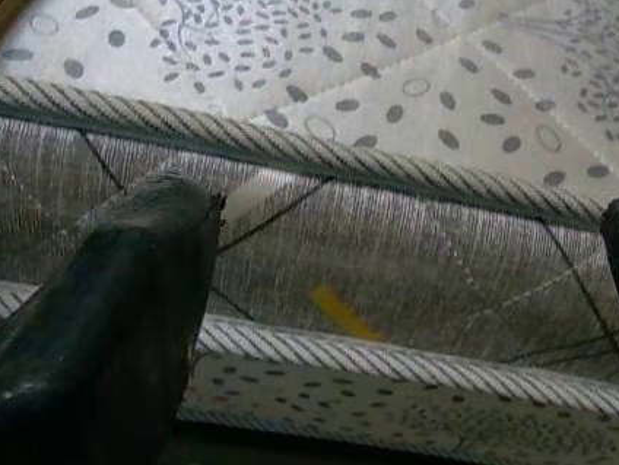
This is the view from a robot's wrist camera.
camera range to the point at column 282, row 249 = 0.19 meters
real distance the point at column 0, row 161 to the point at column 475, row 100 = 0.15 meters
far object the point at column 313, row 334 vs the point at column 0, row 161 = The point at column 313, row 334
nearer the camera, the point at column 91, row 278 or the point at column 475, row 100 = The point at column 91, row 278
